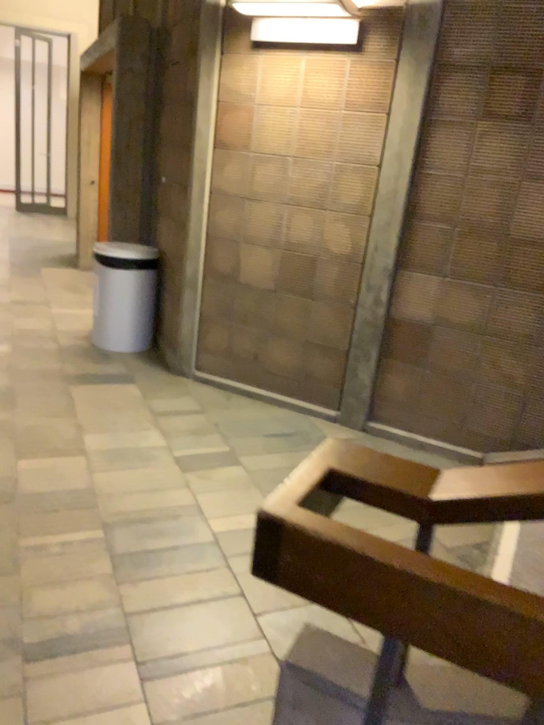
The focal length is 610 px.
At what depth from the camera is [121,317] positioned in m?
4.29

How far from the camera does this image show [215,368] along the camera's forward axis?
3922mm

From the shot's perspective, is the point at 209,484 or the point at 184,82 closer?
the point at 209,484

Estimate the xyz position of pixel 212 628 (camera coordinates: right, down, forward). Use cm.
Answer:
(-18, 86, 191)

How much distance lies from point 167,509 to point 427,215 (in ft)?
6.32

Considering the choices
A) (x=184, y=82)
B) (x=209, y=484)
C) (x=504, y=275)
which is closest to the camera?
(x=209, y=484)

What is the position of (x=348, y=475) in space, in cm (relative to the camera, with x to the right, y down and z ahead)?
(13, 20, 101)

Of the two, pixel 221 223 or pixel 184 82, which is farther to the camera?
pixel 184 82

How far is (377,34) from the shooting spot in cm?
302

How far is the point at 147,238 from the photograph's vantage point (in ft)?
15.5

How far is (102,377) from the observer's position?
388 cm

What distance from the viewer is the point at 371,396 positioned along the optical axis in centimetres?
345

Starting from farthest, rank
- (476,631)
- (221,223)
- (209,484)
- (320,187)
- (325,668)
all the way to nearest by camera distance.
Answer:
1. (221,223)
2. (320,187)
3. (209,484)
4. (325,668)
5. (476,631)

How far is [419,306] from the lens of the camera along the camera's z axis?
3230mm

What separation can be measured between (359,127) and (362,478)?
2590mm

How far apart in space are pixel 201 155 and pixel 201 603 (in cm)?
256

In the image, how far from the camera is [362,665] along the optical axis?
1.18 metres

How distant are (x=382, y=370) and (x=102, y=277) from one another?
210 cm

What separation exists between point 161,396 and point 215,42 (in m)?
2.04

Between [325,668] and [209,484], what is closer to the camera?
[325,668]

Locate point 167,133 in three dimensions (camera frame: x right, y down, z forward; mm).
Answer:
(-755, -1611, 4418)

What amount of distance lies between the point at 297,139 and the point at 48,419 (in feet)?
6.63

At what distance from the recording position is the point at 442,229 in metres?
3.09
